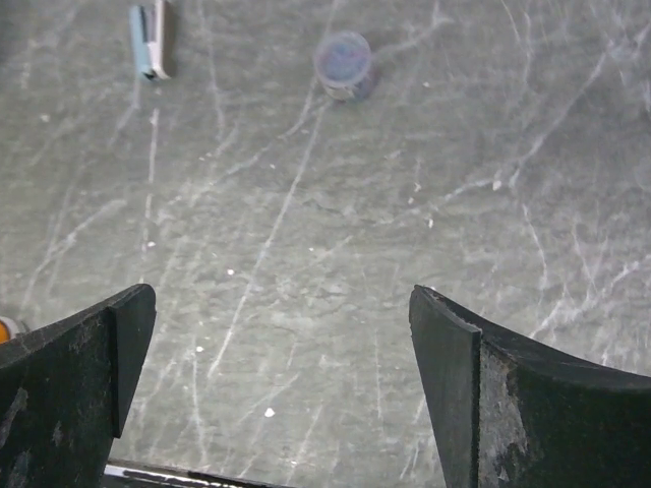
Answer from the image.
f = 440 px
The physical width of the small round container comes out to 59 mm.
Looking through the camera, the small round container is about 461 mm away.
